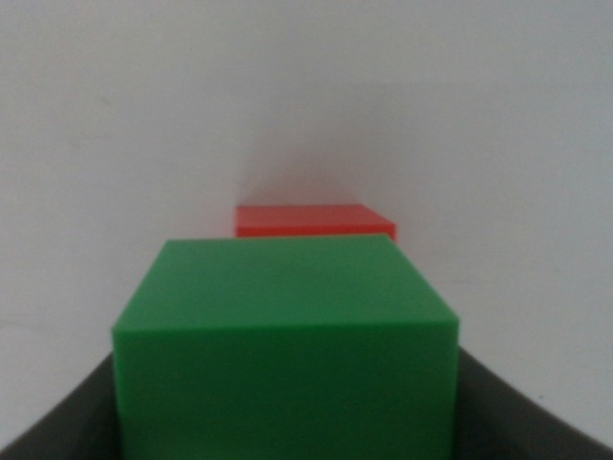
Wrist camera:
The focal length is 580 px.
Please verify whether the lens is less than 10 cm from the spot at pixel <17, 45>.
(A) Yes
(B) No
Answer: (B)
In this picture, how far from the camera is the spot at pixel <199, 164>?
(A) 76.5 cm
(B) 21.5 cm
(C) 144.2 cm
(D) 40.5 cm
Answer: (B)
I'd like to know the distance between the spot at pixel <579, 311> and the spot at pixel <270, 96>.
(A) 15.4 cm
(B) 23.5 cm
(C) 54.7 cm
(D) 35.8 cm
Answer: (A)
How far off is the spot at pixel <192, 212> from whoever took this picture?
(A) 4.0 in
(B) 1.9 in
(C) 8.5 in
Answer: (C)
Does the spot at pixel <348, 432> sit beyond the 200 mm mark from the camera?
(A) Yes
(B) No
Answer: (B)
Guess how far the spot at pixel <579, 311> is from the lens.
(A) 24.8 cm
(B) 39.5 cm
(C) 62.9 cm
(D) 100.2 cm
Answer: (A)
